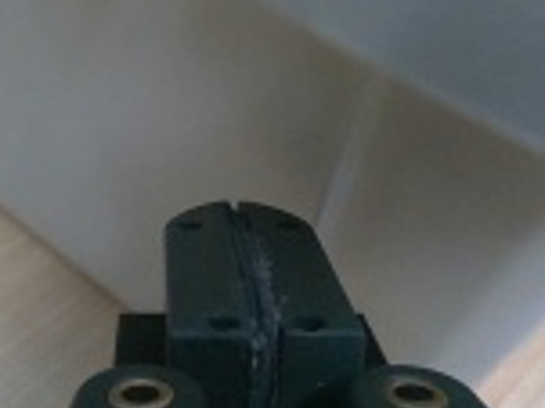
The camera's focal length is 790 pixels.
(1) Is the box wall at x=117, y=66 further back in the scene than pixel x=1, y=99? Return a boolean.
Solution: False
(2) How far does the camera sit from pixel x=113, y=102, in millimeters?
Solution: 119
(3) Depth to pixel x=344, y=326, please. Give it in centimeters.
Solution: 8.1
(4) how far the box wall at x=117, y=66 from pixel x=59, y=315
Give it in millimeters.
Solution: 87
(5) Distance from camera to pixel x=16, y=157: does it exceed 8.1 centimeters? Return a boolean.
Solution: True
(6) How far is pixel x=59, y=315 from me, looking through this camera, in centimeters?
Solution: 17.7
